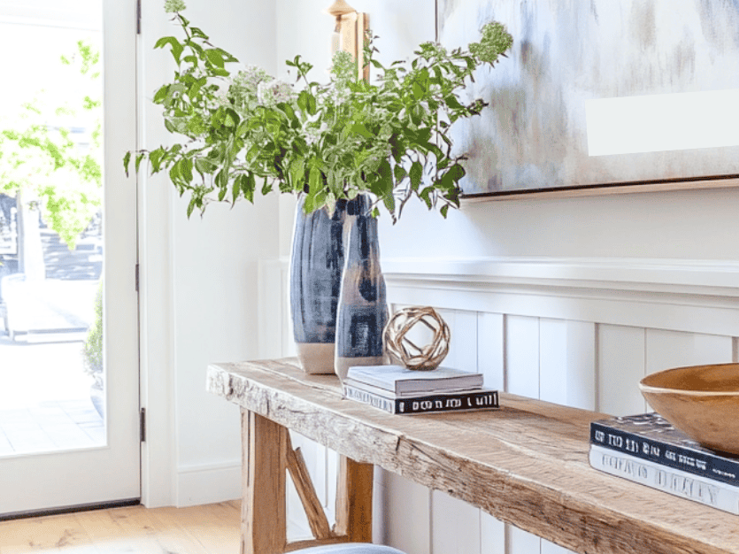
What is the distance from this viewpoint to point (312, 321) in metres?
2.22

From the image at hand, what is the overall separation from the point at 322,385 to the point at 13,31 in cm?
214

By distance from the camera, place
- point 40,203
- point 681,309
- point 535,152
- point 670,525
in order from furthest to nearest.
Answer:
point 40,203, point 535,152, point 681,309, point 670,525

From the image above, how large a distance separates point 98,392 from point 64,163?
2.69 ft

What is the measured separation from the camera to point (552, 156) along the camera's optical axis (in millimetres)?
1858

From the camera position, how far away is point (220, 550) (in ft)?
10.5

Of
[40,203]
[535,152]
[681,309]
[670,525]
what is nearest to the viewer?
[670,525]

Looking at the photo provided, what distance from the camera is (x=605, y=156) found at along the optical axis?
171 centimetres

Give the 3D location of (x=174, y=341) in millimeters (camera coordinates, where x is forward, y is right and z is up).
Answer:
(3706, -695, -231)

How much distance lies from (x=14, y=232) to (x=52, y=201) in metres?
0.16

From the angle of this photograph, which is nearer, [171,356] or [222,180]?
[222,180]

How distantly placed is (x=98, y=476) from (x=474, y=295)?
2049 millimetres

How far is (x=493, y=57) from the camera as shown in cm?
197

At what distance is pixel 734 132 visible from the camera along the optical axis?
4.70 ft

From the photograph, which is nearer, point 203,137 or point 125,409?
point 203,137

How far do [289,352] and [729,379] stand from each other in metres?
2.40

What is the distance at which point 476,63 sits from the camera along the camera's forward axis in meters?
2.01

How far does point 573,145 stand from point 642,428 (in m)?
0.75

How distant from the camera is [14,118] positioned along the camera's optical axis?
11.7 feet

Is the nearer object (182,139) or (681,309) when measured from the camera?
(681,309)

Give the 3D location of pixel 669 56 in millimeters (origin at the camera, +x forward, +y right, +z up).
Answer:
(1559, 481, 355)

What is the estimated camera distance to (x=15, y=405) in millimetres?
3582

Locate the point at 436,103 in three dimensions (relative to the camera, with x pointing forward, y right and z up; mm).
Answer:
(2026, 139, 352)
